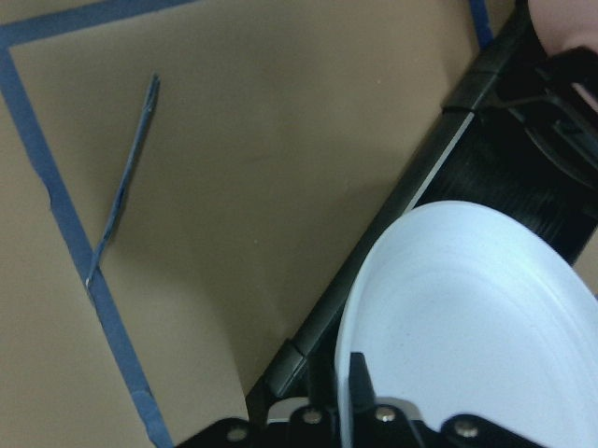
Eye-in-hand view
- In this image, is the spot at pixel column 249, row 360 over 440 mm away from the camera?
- nope
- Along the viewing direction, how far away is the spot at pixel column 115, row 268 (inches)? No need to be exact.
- 9 in
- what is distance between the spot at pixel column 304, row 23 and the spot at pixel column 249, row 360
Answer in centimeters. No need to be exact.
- 19 cm
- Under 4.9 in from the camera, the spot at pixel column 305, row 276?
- nope
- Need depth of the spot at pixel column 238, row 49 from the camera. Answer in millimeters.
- 228 mm
